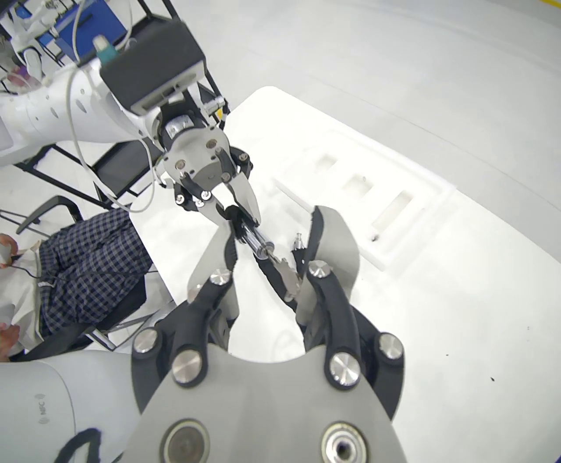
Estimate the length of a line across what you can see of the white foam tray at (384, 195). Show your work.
True size ≈ 29.2 cm
Opposite edges: (312, 144), (420, 230)
Size in the image = sqrt((420 - 312)^2 + (230 - 144)^2) = 138 px
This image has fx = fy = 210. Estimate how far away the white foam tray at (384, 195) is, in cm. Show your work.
Distance = focal length * true size / size in the image = 210 * 29.2 / 138 = 44.4 cm
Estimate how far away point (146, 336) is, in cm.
6.8
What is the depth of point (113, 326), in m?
0.689
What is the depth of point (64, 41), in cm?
125.4
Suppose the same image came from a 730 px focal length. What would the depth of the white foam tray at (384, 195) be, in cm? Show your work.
Distance = focal length * true size / size in the image = 730 * 29.2 / 138 = 154.5 cm
